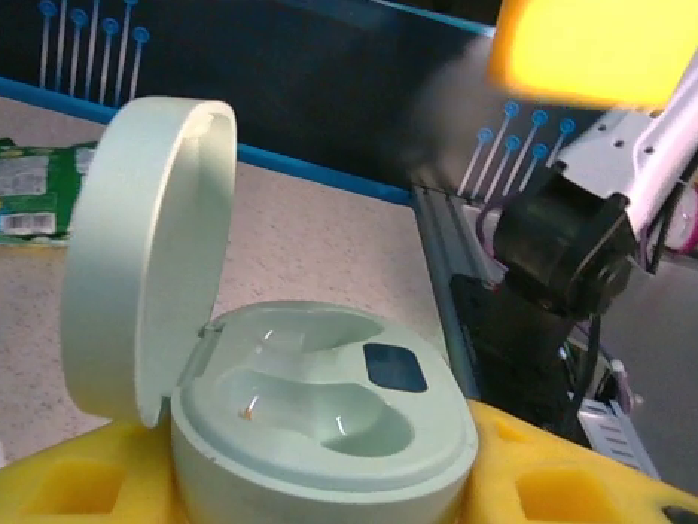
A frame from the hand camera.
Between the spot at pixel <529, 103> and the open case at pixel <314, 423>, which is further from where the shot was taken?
the spot at pixel <529, 103>
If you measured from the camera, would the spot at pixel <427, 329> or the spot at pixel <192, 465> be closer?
the spot at pixel <192, 465>
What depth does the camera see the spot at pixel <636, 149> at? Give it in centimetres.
37.8 cm
